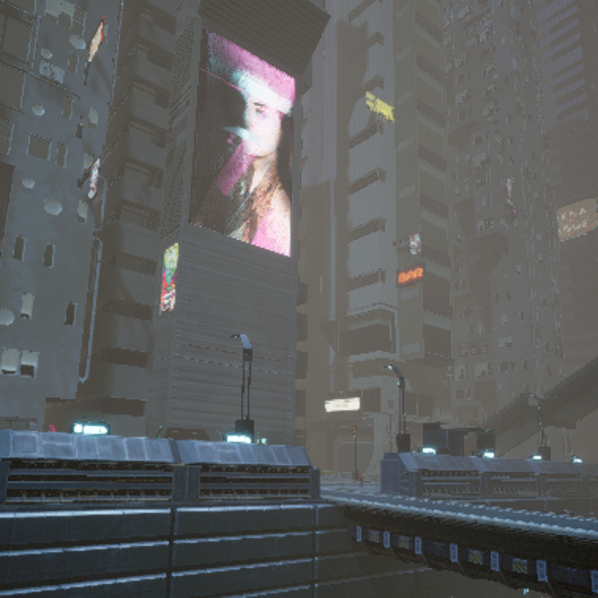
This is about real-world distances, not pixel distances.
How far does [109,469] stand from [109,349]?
16.1 metres

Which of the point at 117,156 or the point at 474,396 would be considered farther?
the point at 474,396

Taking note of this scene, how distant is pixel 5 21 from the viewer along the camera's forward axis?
27816 mm

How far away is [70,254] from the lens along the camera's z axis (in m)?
27.1

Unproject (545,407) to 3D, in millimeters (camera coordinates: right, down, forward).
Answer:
(18282, 8458, 39595)

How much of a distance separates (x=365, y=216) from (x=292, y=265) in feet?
85.2

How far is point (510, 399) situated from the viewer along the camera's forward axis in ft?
208

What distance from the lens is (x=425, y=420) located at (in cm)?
5605

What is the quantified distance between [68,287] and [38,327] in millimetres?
2767

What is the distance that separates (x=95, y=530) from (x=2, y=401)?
43.9ft

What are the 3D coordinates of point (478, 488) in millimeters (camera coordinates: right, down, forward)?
(9324, 10082, 26782)

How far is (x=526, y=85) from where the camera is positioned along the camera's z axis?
7978cm

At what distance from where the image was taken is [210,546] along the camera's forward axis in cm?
1538

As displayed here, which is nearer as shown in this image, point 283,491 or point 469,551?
point 469,551

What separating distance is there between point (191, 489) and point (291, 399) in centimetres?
1770

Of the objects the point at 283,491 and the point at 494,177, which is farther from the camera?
the point at 494,177

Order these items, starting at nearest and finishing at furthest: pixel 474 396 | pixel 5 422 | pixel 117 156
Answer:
pixel 5 422 < pixel 117 156 < pixel 474 396

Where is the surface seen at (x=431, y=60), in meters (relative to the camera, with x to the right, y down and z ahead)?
(15.63, -28.53, 67.38)

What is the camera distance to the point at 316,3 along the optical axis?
39.1 m

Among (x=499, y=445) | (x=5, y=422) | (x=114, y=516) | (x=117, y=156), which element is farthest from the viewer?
(x=499, y=445)

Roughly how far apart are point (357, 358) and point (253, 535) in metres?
40.0

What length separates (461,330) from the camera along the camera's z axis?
7249 centimetres

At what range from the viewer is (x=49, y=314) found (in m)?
25.6
